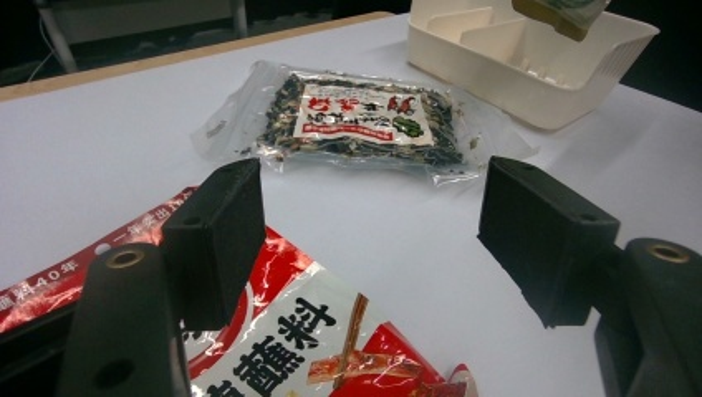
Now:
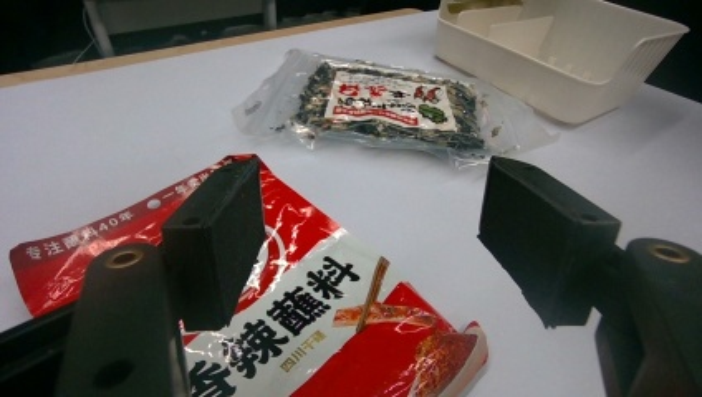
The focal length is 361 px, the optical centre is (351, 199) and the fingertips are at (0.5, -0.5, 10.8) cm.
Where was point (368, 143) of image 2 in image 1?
[341, 163]
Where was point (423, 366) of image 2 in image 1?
out of view
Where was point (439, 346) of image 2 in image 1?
out of view
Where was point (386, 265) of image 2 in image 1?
[364, 303]
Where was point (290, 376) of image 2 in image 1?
out of view
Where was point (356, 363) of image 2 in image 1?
out of view
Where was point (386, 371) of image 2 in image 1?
out of view
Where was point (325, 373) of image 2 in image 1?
out of view
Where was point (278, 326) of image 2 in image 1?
[247, 388]
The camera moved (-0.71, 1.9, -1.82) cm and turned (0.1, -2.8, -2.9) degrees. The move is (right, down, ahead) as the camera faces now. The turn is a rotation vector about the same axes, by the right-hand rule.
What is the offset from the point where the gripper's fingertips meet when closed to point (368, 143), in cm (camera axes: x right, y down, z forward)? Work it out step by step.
Same point in image 1: (341, 163)
Lens distortion: small
With the camera's turn undone = (341, 163) rotated by (-0.1, 2.8, 2.9) degrees = (360, 164)
Disparity in y = 164 - 143 = 21 px
Pixels from centre = 164 - 199 = -35 px
Depth = (focal length * move down - pixels from centre * move ahead) / disparity = (361 * 1.9 - (-35) * (-1.82)) / 21 = (685.9 - 63.7) / 21 = 622.2 / 21 = 29.6 cm
Right of the camera = (x - centre x) * depth / focal length = (368 - 351) * 29.6 / 361 = 1.4 cm
Down from the camera = (y - centre y) * depth / focal length = (143 - 199) * 29.6 / 361 = -4.6 cm
From the fingertips = (right, down, depth) - fingertips = (1.4, -4.6, 29.6) - (0.5, -0.5, 10.8) = (0.9, -4.1, 18.8) cm
Between the fingers? no
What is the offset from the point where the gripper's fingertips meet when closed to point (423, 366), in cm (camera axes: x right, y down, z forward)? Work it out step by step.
Same point in image 1: out of view, so can't triangulate
Depth by eye ≈ 15.9 cm
Right of the camera = (x - centre x) * depth / focal length = (423 - 351) * 15.9 / 361 = 3.2 cm
Down from the camera = (y - centre y) * depth / focal length = (366 - 199) * 15.9 / 361 = 7.4 cm
From the fingertips = (right, down, depth) - fingertips = (3.2, 7.4, 15.9) - (0.5, -0.5, 10.8) = (2.7, 7.9, 5.1) cm
Between the fingers? no
